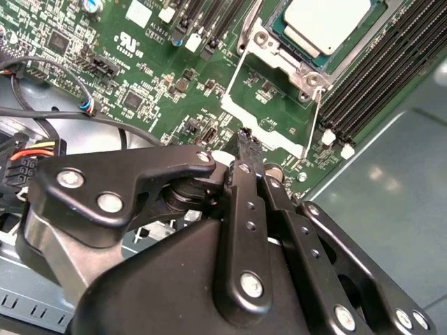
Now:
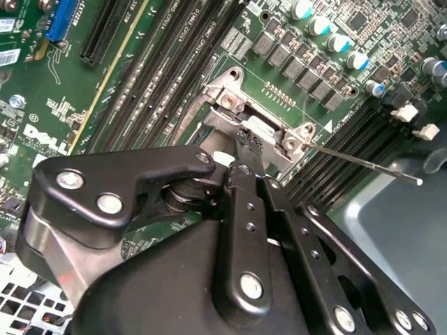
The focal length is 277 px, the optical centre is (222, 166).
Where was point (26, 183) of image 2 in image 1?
[116, 38]
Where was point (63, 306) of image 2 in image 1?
hidden
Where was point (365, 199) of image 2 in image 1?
out of view
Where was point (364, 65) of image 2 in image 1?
out of view
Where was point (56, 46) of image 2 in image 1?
out of view
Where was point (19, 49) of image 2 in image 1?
out of view
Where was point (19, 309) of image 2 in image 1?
hidden
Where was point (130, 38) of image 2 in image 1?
out of view
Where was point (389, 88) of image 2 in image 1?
out of view
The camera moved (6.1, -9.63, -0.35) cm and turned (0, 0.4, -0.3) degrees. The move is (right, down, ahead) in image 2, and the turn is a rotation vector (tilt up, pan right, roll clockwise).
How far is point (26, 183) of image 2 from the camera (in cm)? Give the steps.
Same point in image 1: (116, 38)
Lens distortion: small
Corrected for the turn = (116, 38) rotated by (0, -0.4, 0.3) degrees = (114, 37)
Disparity in y = 37 - 183 = -146 px
Pixels from centre = 37 - 166 = -129 px
Depth = (focal length * move down - pixels from centre * move ahead) / disparity = (277 * (-9.63) - (-129) * (-0.35)) / (-146) = (-2667.51 - 45.15) / (-146) = -2712.66 / (-146) = 18.6 cm
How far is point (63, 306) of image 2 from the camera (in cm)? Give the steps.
Same point in image 1: hidden, so can't triangulate
Depth by eye ≈ 25.0 cm
